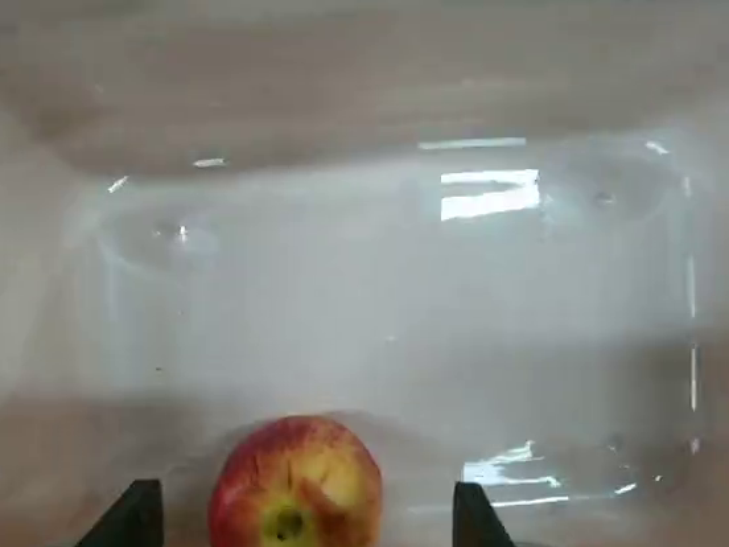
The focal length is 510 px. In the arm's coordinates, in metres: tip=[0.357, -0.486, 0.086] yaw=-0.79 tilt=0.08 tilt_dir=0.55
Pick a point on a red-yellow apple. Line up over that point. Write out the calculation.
Red-yellow apple: at (296, 505)
Where the gripper would land: (314, 462)
Gap right in the image ≈ -0.007 m
Gap up in the image ≈ -0.013 m
Image right, in the arm's axes = (cos(yaw), sin(yaw)) = (cos(-0.79), sin(-0.79)) = (0.704, -0.710)
Image up, in the arm's axes = (-sin(yaw), cos(yaw)) = (0.710, 0.704)
Move = gap right * image right + gap up * image up = -0.007 * (0.704, -0.710) + (-0.013) * (0.710, 0.704) = (-0.014, -0.004) m
Goal = tip + move = (0.357, -0.486) + (-0.014, -0.004) = (0.343, -0.490) m
Length of the move = sqrt((-0.014)^2 + (-0.004)^2) = 0.015 m
Lined up to begin with (within 0.02 m)? 0.015 < 0.02, so yes
